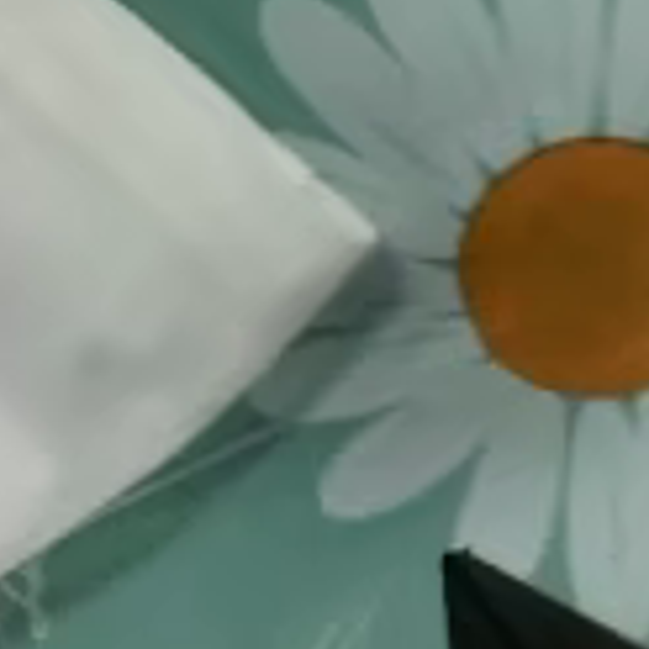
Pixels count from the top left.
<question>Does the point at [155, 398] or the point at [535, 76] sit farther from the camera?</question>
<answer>the point at [155, 398]</answer>
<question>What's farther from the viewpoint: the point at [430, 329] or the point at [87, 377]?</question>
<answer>the point at [87, 377]</answer>
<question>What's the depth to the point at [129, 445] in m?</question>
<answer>0.235 m</answer>
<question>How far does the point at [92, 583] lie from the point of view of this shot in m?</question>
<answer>0.254 m</answer>
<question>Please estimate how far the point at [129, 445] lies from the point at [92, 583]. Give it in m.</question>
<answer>0.038 m</answer>
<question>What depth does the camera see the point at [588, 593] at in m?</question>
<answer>0.210 m</answer>
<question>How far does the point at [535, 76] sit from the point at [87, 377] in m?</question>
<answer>0.104 m</answer>
